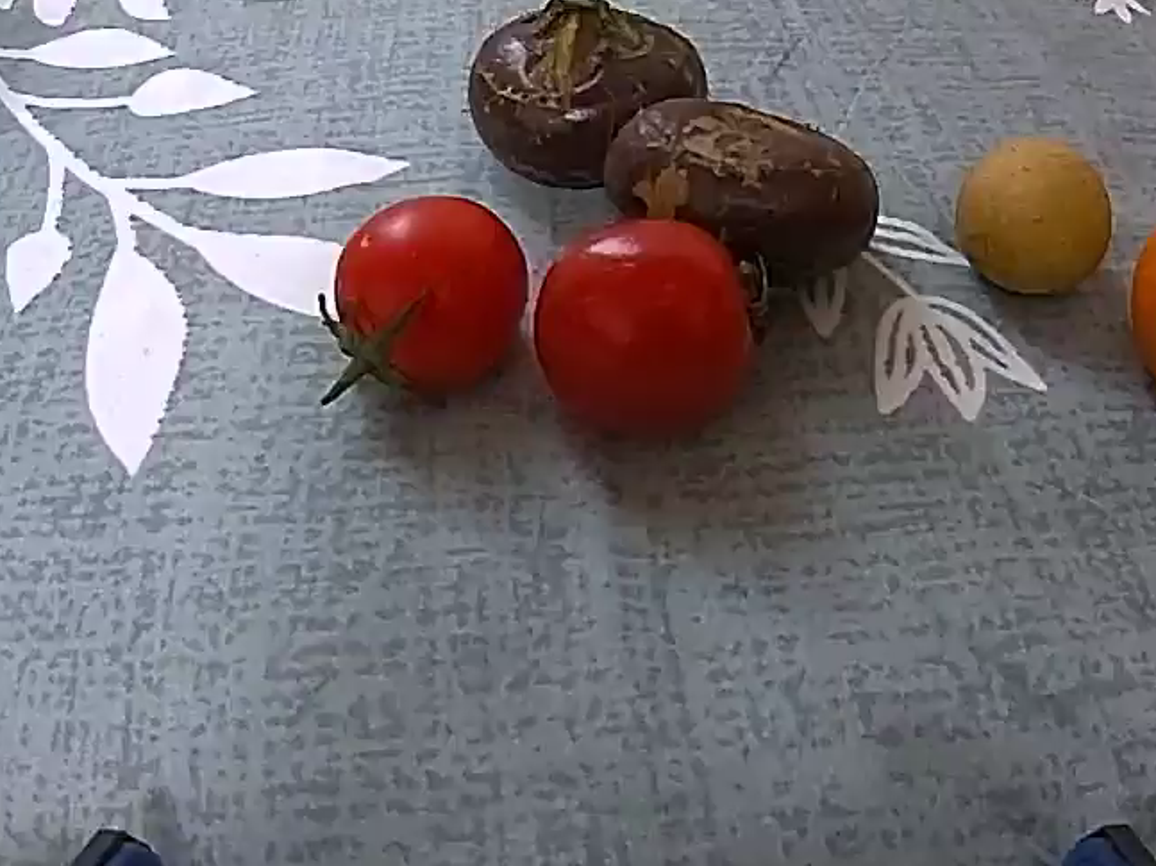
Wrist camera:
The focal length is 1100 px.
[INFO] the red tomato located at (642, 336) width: 28 mm
